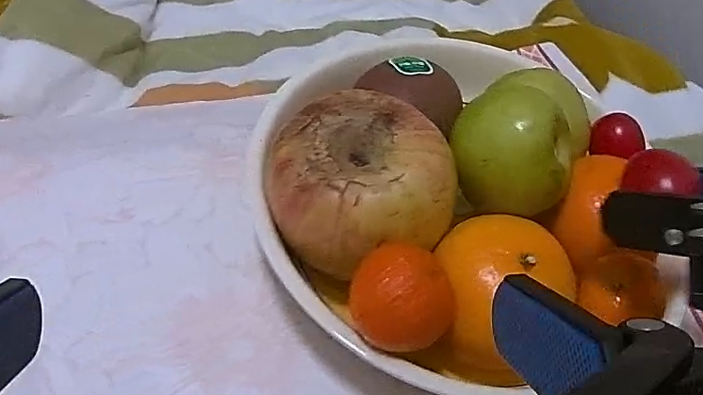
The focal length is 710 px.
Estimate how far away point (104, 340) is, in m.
0.25
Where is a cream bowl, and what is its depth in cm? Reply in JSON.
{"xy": [286, 270], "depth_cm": 24.5}
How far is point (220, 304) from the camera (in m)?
0.27
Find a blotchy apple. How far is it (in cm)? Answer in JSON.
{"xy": [362, 180], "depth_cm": 24.2}
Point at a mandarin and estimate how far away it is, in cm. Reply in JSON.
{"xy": [401, 298], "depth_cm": 21.8}
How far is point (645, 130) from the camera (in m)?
0.51
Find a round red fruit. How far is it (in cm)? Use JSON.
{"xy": [661, 172], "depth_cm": 20.7}
